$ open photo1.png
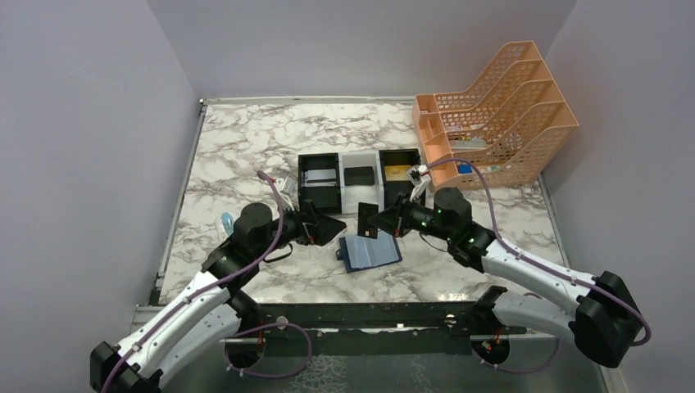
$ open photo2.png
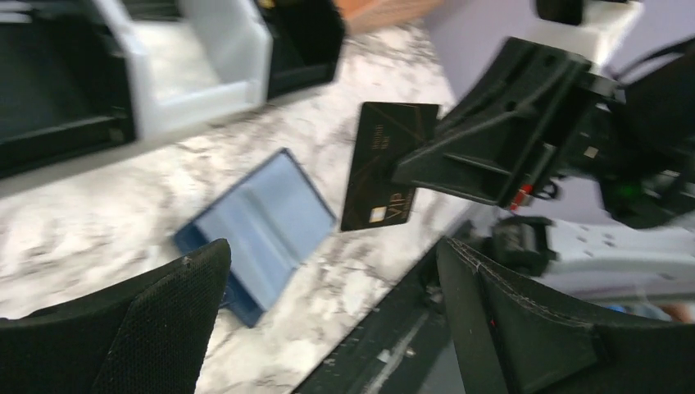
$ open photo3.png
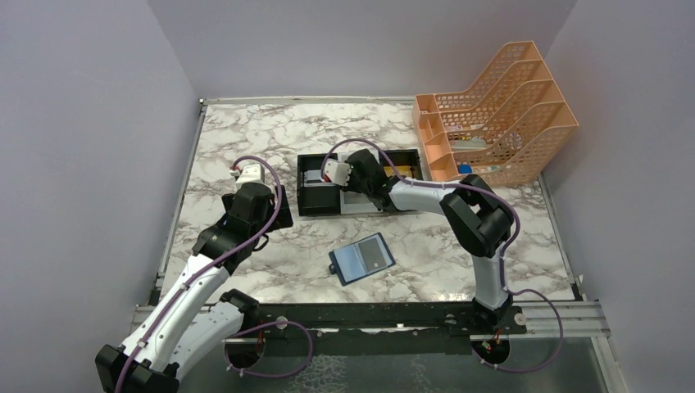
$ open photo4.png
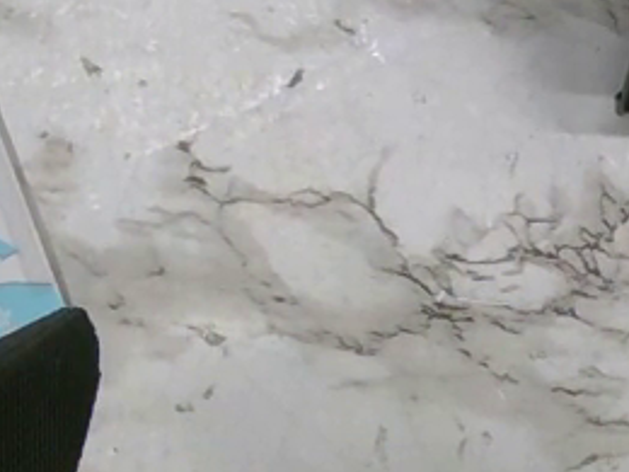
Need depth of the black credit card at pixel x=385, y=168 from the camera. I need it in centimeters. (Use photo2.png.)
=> It's about 21.6 centimeters away.
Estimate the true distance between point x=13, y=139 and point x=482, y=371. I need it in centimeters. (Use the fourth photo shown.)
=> I'd say 14.3 centimeters.
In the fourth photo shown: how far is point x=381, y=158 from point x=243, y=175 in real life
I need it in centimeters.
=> 3.8 centimeters or so.
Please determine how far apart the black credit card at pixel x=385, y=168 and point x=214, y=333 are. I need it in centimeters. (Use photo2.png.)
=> Looks like 20.0 centimeters.
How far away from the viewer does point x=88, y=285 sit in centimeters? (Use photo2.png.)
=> 24.0 centimeters from the camera.
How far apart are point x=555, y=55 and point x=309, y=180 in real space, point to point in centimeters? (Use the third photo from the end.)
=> Around 25.7 centimeters.
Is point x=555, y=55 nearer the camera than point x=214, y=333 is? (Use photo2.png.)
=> Yes
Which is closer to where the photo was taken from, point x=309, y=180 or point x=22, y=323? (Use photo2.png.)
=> Going with point x=22, y=323.
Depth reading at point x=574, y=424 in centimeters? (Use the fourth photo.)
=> It's 29.2 centimeters away.
